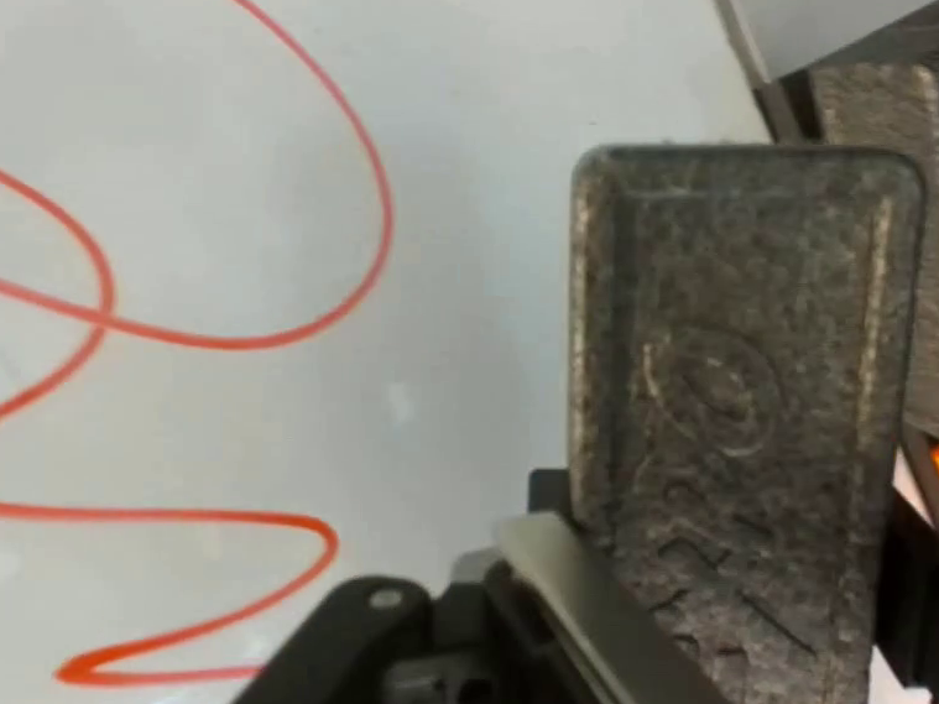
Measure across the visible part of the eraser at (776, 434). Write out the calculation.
Actual size ~ 4.9 cm
Edges: (569, 431), (894, 437)
Apparent size = sqrt((894 - 569)**2 + (437 - 431)**2) = 325 px
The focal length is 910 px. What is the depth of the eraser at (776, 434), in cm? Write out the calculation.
Depth = focal length * actual size / apparent size = 910 * 4.9 / 325 = 13.7 cm
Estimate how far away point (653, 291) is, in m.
0.133
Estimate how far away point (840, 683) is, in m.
0.141
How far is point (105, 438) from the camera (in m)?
0.207
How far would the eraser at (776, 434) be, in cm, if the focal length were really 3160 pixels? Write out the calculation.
Depth = focal length * actual size / apparent size = 3160 * 4.9 / 325 = 47.6 cm
